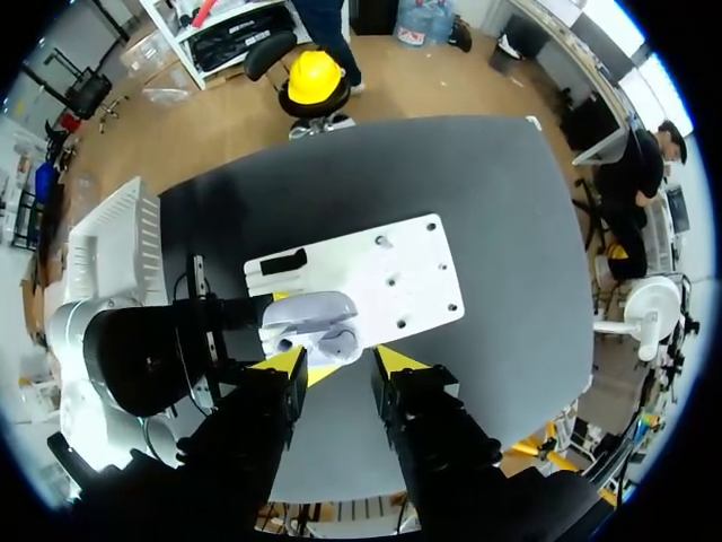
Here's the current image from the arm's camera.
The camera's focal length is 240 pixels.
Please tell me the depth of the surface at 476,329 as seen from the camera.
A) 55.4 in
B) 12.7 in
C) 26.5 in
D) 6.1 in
B)
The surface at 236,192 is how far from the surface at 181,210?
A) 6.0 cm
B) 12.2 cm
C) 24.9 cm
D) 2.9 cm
B)
